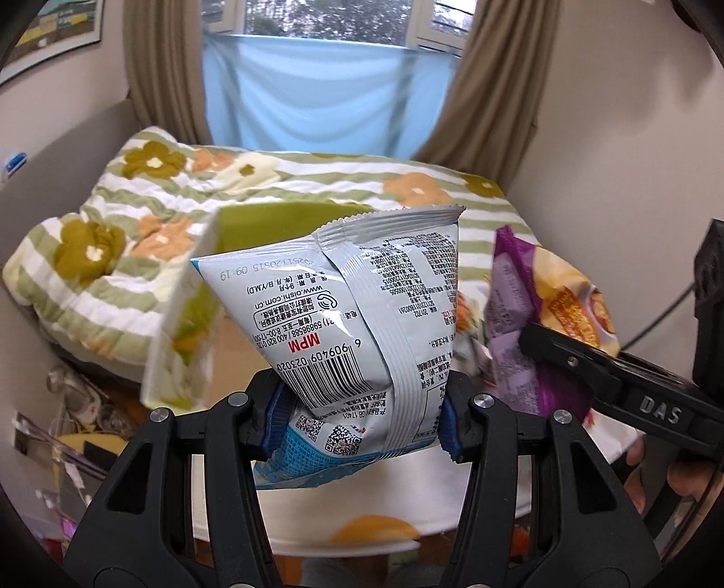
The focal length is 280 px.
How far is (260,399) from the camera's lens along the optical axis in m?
0.08

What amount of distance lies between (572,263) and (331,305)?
48.10 inches

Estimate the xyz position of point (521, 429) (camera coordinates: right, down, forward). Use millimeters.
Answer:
(47, 45, 63)

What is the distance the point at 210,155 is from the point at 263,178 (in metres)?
0.38

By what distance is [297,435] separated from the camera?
82 millimetres

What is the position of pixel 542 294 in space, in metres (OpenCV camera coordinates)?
(0.108, 0.011, 0.141)

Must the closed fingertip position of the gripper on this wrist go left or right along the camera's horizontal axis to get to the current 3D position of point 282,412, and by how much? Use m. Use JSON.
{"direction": "left", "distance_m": 0.026}

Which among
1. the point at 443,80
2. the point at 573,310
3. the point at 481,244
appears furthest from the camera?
the point at 443,80

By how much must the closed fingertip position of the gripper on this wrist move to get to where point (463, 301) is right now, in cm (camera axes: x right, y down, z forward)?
(14.7, 0.1, 25.5)

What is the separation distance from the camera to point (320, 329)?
76 mm

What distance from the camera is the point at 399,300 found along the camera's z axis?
82 millimetres

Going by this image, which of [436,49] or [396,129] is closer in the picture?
[436,49]

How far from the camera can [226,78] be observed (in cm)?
108.1

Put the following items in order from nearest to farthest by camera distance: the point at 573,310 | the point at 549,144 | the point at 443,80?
the point at 573,310
the point at 549,144
the point at 443,80

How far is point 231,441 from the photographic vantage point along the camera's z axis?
0.184 feet

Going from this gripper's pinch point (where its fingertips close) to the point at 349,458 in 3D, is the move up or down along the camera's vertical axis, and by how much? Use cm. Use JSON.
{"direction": "down", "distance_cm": 2.6}

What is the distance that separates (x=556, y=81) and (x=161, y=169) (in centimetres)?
184.6

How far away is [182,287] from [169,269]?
0.52 metres

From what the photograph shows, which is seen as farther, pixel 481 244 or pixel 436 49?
pixel 436 49

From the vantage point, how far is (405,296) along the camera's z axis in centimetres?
8.4

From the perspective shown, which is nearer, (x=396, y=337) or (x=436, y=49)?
(x=396, y=337)

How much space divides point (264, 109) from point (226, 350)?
1407 millimetres

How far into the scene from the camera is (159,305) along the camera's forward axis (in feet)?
1.84

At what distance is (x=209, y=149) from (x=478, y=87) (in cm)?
134.3

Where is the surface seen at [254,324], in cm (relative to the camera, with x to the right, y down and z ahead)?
(-3.1, 1.4, 7.6)

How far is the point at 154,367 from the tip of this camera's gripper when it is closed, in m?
0.21

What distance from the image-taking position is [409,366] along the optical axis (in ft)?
0.25
